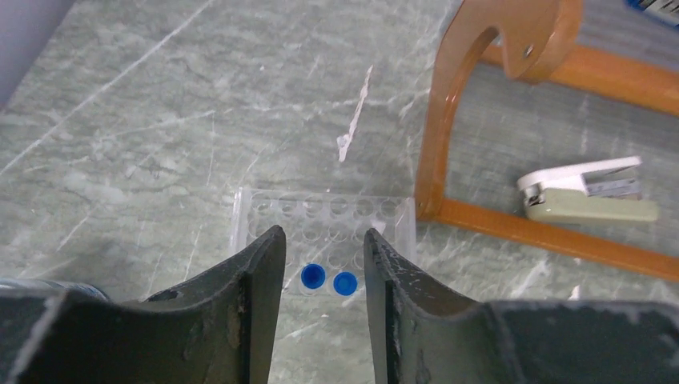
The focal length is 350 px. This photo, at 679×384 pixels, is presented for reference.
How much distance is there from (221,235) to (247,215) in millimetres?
25

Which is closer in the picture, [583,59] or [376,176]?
[583,59]

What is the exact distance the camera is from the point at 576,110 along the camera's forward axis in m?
0.348

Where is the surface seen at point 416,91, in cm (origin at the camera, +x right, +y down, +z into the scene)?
(7.5, -9.9, 33.3)

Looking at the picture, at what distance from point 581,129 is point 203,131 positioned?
1.186ft

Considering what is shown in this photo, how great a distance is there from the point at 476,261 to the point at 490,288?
0.079 feet

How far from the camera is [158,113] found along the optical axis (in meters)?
0.295

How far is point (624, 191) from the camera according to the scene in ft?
0.921

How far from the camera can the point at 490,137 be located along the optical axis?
1.072 feet

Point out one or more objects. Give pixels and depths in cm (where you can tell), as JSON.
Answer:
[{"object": "wooden shelf", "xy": [436, 136], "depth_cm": 28.1}, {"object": "clear tray", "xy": [320, 210]}]

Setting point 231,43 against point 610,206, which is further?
point 231,43

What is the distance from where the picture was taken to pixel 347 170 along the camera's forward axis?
11.83 inches

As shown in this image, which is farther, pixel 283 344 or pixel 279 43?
pixel 279 43

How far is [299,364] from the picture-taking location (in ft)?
0.825

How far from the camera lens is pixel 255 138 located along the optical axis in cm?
29.9

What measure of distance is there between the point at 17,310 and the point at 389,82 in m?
0.332

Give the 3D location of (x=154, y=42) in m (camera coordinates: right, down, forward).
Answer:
(-0.170, -0.139, 0.315)

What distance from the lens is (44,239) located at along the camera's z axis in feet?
0.838
